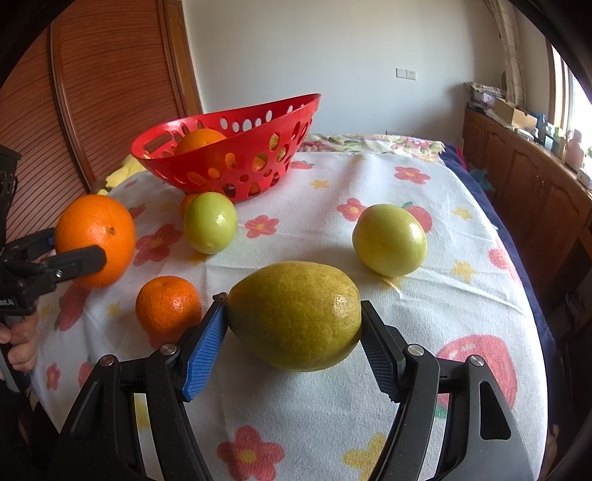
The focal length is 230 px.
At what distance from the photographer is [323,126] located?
1.848 m

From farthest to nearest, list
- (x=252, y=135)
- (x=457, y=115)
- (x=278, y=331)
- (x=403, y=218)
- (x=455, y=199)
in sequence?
(x=457, y=115) > (x=455, y=199) > (x=252, y=135) > (x=403, y=218) > (x=278, y=331)

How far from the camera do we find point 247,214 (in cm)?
23.9

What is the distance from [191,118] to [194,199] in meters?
0.225

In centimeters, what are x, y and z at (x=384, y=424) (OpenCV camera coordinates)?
(4.9, 9.4, 8.4)

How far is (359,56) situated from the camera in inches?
51.45

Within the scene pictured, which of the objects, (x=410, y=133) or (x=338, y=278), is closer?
(x=338, y=278)

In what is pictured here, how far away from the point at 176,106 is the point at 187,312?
1.334m

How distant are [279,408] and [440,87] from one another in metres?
2.215

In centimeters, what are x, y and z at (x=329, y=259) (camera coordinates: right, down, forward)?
(3.1, 1.2, 17.5)

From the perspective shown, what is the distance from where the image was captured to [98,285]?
12.6 centimetres

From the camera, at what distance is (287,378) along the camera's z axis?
0.113 meters

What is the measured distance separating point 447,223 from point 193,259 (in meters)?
0.250

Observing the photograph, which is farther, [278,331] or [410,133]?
[410,133]

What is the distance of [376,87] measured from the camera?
1.458 metres

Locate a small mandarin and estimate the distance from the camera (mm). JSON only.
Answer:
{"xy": [168, 305], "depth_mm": 118}

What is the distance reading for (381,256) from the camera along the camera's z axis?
0.140 m

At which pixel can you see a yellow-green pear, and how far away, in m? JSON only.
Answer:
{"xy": [296, 315], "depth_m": 0.092}

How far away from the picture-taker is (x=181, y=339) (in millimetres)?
81
